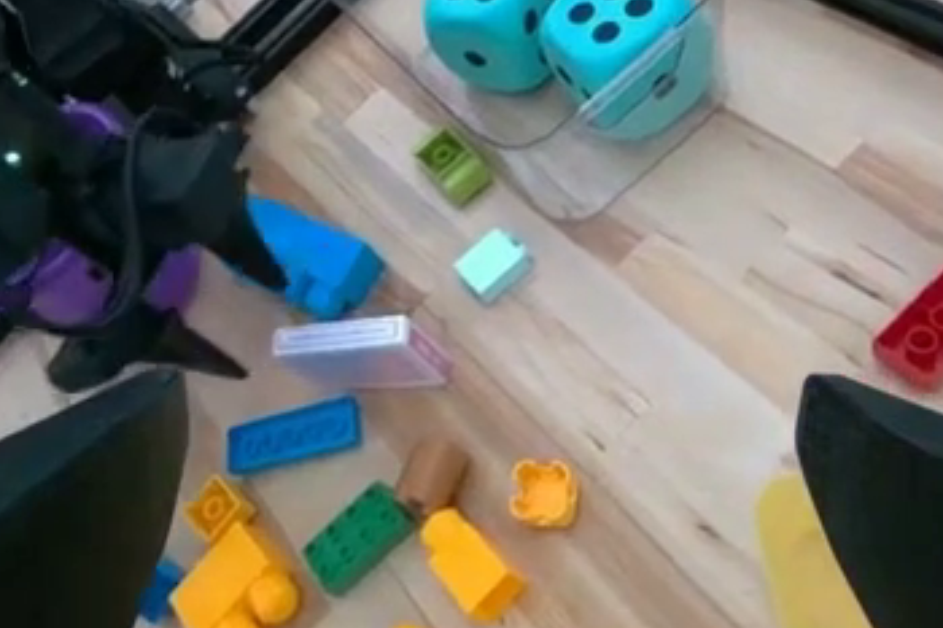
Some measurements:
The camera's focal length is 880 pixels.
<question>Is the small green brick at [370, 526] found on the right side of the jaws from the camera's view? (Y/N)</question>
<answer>N</answer>
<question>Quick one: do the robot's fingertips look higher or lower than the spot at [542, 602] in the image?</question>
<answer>higher</answer>
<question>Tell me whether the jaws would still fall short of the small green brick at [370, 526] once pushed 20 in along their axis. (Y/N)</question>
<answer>N</answer>
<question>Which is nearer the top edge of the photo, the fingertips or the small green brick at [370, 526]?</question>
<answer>the fingertips</answer>
